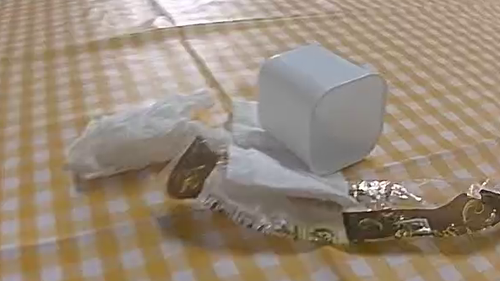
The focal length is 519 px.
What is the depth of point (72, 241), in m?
0.263
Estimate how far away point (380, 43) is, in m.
0.486
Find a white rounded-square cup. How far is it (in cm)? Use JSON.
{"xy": [322, 119], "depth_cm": 28.5}
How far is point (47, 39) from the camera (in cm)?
48.5
